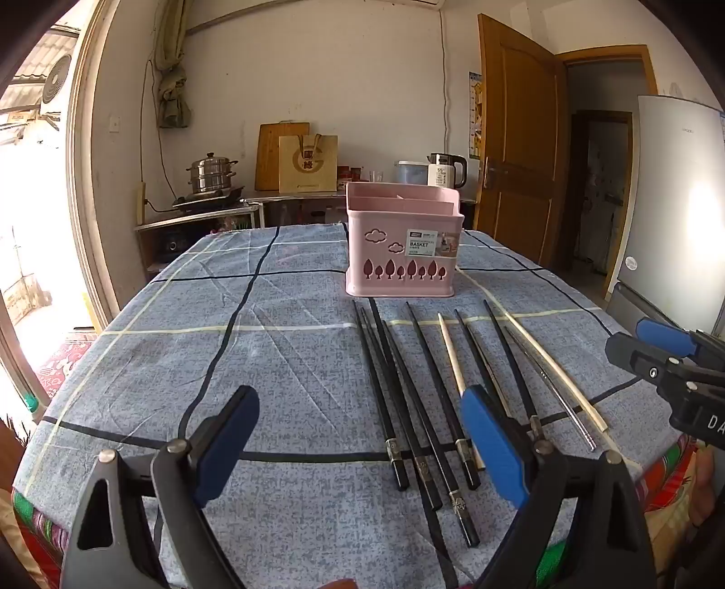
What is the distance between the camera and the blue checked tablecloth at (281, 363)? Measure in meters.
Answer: 0.242 m
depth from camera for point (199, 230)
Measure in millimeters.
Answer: 1309 mm
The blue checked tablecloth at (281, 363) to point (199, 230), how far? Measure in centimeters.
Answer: 142.4 cm
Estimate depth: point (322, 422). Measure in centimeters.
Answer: 18.7 cm
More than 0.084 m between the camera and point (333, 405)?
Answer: yep
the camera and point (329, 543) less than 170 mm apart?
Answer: yep
